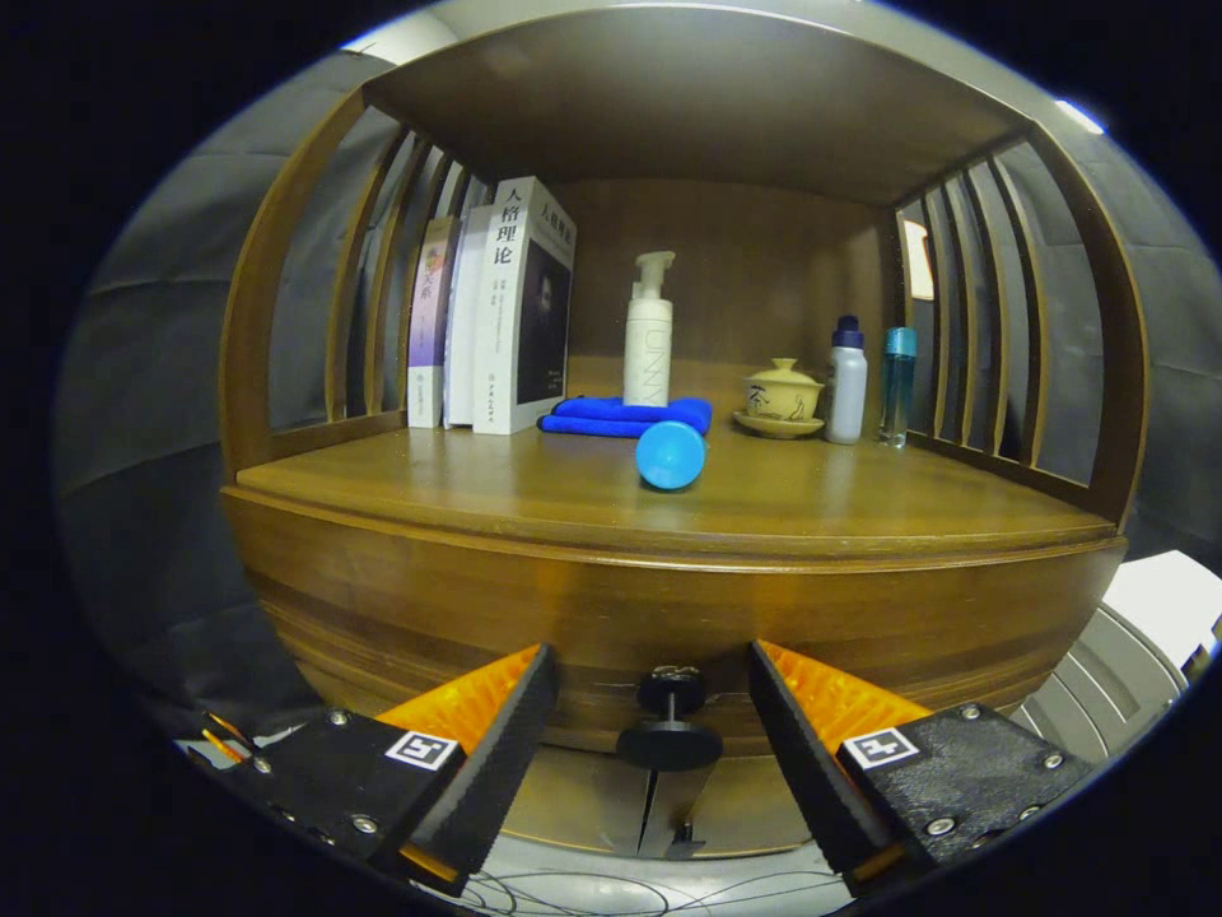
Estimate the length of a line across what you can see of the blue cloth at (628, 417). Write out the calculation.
Physical size ≈ 14.2 cm
Edges: (541, 417), (710, 417)
Size in the image = 710 - 541 = 169 px
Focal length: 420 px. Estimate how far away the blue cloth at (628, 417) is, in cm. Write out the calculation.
Distance = focal length × physical size / size in the image = 420 × 14.2 / 169 = 35.3 cm
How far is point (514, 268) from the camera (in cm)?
28.2
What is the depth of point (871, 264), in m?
0.41
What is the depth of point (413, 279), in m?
0.30
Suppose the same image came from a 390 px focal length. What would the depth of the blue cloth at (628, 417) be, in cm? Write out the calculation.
Distance = focal length × physical size / size in the image = 390 × 14.2 / 169 = 32.8 cm
